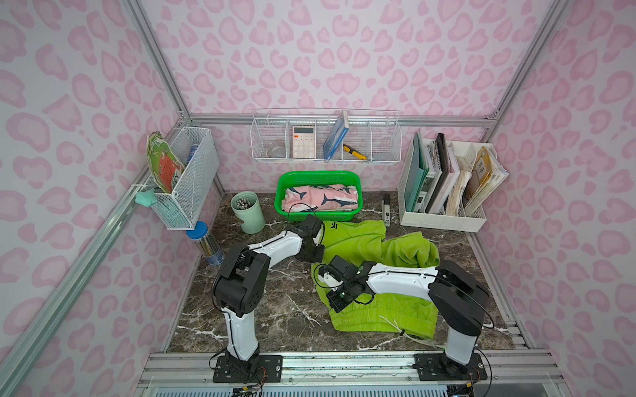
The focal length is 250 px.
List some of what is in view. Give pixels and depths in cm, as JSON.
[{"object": "brown paper envelopes", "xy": [490, 174], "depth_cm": 92.4}, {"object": "blue lid pencil jar", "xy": [205, 244], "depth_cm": 87.9}, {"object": "white file organizer rack", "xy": [442, 183], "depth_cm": 90.6}, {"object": "dark green folder", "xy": [417, 174], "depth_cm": 89.8}, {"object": "mint green cup", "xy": [245, 205], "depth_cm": 94.5}]
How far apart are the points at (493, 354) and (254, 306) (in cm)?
76.6
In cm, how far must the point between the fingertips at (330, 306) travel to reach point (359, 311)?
10.0
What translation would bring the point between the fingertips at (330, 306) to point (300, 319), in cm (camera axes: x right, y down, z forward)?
-10.3, 4.0, -1.7
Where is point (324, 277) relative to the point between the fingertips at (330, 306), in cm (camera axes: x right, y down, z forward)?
-1.9, -11.0, -3.9
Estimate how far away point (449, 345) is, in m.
0.612
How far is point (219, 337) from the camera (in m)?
0.813
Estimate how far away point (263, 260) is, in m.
0.517
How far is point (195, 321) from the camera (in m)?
0.847
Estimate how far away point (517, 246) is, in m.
0.908
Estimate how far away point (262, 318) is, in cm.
84.9
